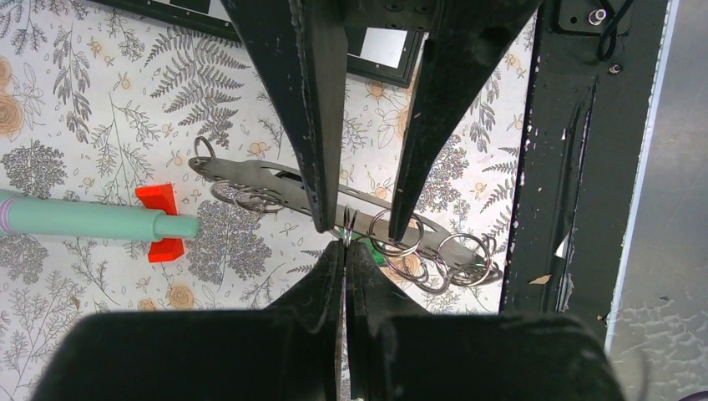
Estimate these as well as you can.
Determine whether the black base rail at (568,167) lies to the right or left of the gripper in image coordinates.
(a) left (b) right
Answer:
b
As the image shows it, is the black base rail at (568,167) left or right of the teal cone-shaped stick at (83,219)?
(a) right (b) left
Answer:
a
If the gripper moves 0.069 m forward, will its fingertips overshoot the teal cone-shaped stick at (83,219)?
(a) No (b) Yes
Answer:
a
